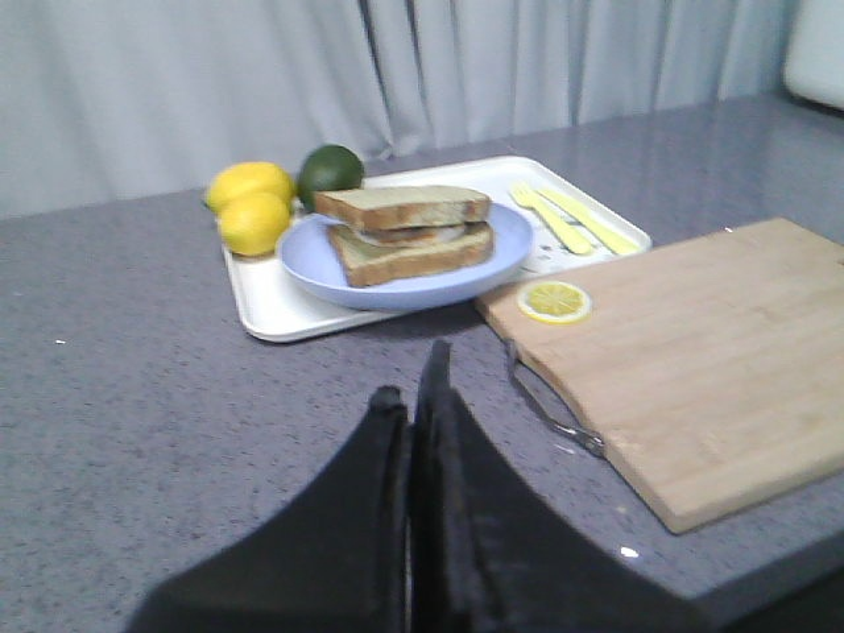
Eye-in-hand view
Measured from the camera, what are the coordinates of the green avocado along x right, y up, z backward? Please use mm.
(-92, 121, -661)
Suppose the camera sits at the origin with axes x right, y up, z backward. Where, in mm, is the sandwich?
(5, 48, -548)
